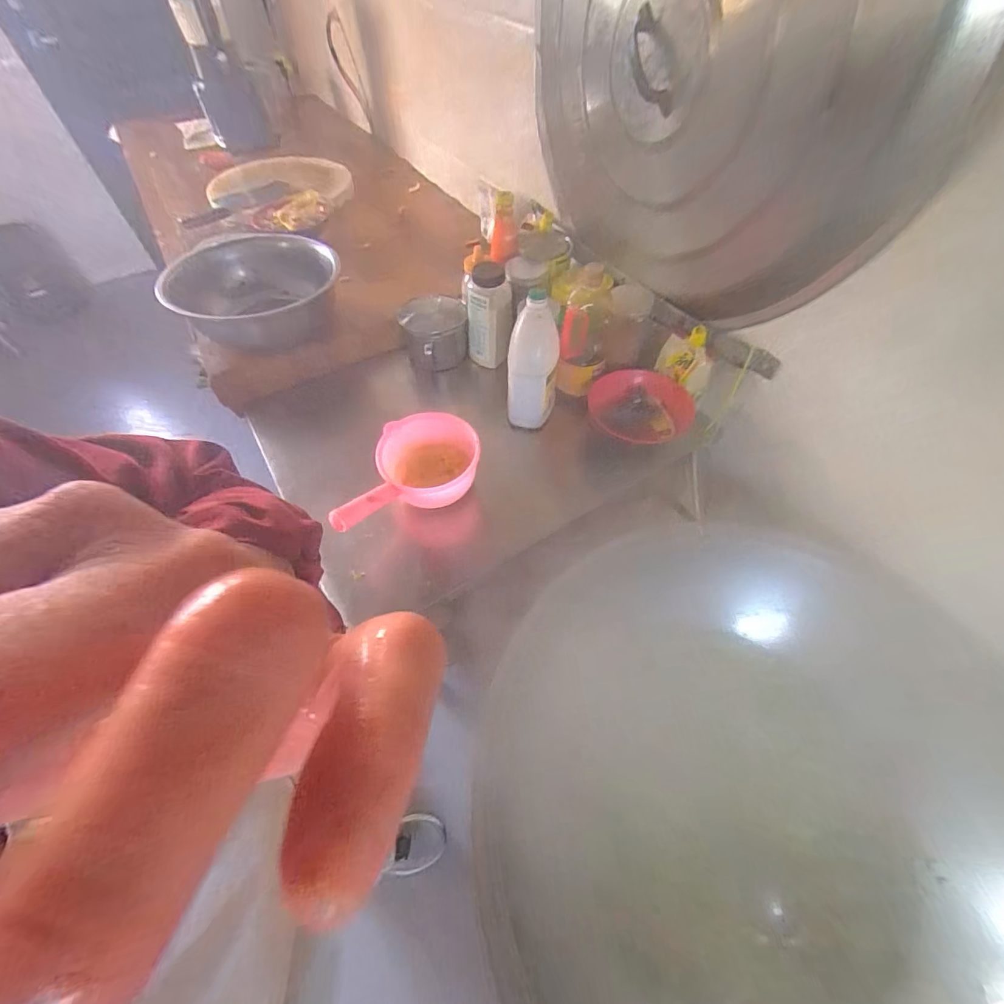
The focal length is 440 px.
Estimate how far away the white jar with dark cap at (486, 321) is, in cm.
91.1
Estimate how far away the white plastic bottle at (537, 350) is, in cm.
79.1
